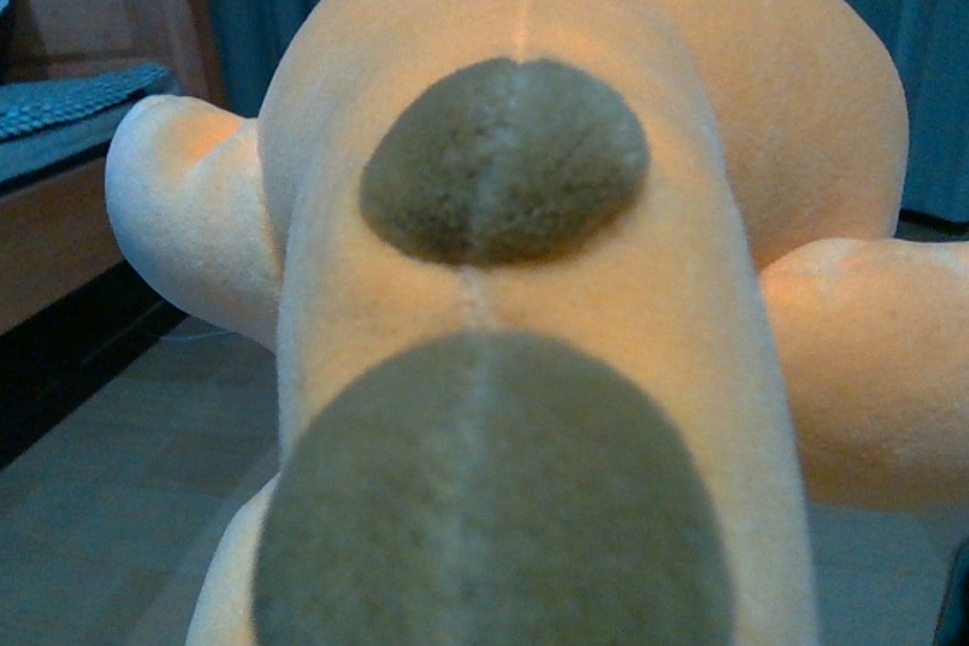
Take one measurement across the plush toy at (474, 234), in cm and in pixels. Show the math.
Actual size ≈ 13.4 cm
Edges: (117, 234), (890, 234)
Apparent size = 890 - 117 = 773 px
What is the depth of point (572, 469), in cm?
5.9
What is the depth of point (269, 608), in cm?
6.2
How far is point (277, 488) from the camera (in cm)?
7.1
